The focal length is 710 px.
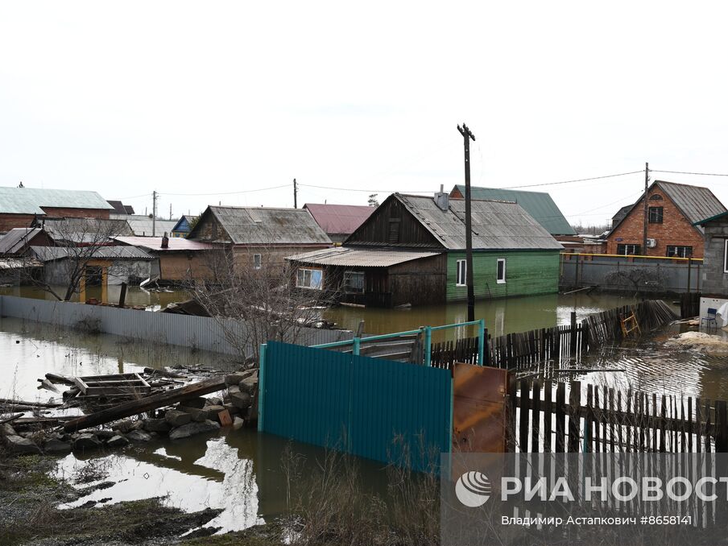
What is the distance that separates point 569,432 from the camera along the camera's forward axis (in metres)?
8.38

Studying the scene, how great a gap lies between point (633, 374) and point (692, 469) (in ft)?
34.9

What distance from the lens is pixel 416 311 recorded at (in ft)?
106

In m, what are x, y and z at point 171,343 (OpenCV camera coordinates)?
(-5.68, 2.09, 22.16)

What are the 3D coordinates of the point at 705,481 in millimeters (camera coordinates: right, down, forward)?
(3499, 2150, 7058)

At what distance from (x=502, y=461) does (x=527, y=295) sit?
102 ft

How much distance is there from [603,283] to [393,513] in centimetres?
3547

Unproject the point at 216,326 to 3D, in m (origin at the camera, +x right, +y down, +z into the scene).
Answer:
(-4.15, 1.52, 20.96)

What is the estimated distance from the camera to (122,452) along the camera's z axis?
1173cm

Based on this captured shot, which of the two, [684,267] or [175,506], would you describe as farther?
[684,267]

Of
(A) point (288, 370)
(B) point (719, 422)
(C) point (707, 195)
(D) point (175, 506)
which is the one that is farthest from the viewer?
(C) point (707, 195)

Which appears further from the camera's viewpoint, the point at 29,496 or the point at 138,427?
the point at 138,427

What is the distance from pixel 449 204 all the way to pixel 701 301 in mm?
15915

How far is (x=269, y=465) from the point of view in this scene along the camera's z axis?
10.9 metres

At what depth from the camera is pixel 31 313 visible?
27188mm

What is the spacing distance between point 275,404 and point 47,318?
56.6ft

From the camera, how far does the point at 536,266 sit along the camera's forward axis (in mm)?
39431

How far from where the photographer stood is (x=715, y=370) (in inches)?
718

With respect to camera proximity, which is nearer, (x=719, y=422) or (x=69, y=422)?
(x=719, y=422)

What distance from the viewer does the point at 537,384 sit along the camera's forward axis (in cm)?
872

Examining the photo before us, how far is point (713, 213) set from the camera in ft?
157

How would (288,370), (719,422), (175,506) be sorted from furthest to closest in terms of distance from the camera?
(288,370)
(175,506)
(719,422)

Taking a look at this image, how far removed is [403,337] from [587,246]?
136ft
